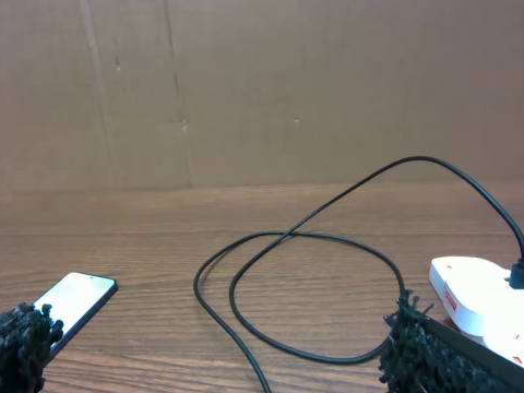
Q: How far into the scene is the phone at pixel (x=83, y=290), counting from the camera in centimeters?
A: About 40.7 cm.
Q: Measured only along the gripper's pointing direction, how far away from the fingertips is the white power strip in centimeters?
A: About 13.1 cm.
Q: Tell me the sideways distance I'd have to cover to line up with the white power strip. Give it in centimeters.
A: 21.1 cm right.
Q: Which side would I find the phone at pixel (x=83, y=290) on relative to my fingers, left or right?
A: Left.
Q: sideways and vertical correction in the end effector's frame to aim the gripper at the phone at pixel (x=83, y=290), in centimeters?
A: 16.1 cm left / 19.8 cm down.
